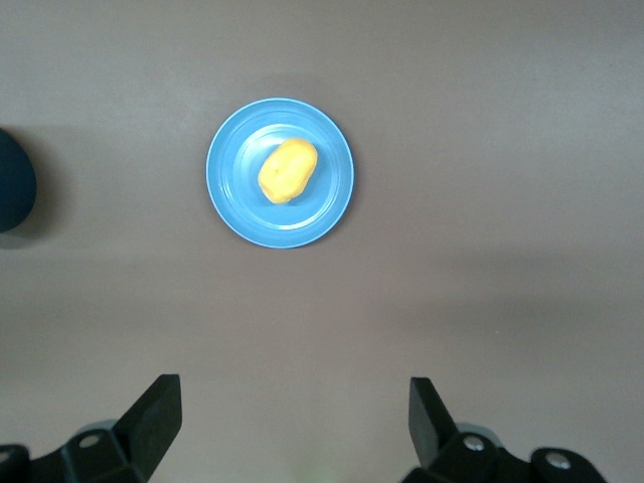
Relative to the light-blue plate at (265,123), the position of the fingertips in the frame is lower.
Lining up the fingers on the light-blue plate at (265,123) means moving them 6.6 cm to the left and 17.8 cm up.
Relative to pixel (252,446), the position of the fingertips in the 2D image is higher.
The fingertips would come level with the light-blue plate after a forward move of 38.4 cm.
